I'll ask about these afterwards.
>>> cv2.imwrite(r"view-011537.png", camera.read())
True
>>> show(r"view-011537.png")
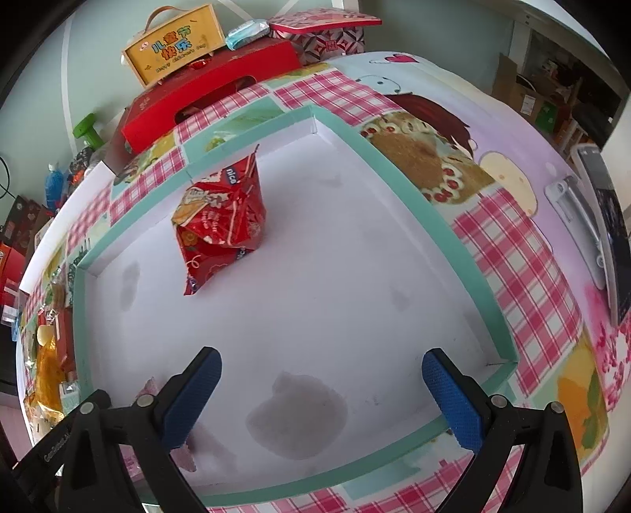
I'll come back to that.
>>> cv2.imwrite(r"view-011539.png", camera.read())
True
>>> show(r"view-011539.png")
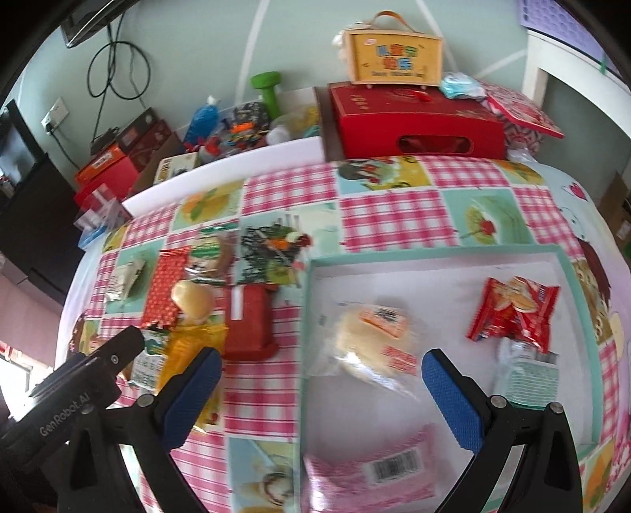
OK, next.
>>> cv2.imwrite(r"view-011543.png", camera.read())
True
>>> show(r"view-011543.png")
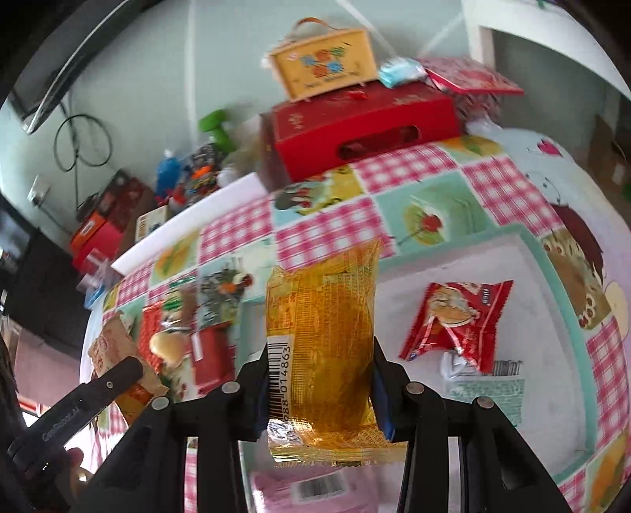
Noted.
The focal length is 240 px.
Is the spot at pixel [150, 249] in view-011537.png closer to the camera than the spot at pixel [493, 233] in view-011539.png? yes
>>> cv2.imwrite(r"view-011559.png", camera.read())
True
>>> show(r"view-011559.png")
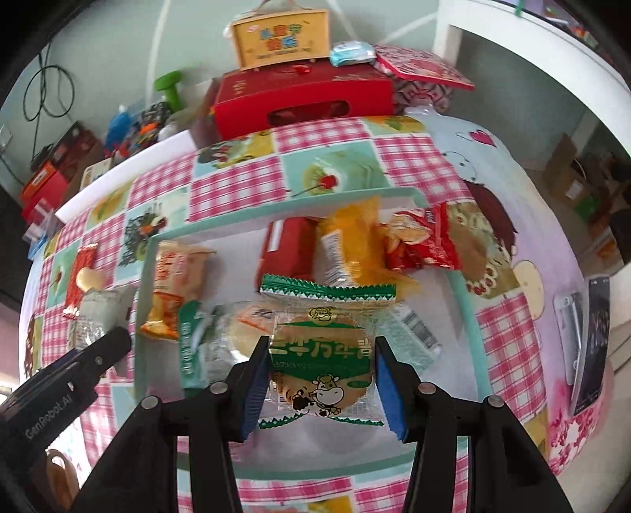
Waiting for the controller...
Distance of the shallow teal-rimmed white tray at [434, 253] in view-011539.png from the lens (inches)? 8.0
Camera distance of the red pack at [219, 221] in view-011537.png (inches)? 4.6
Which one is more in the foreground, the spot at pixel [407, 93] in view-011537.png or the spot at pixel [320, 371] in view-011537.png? spot at pixel [320, 371] in view-011537.png
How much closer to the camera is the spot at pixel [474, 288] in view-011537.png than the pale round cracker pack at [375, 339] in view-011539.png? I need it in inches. 1.5
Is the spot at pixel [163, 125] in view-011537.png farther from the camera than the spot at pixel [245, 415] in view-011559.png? yes
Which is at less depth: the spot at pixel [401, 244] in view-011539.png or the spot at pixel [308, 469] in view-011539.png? spot at pixel [308, 469] in view-011539.png
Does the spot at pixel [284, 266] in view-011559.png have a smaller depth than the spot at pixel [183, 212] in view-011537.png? no
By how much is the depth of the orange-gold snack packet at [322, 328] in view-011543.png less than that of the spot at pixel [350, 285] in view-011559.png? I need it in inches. 2.5
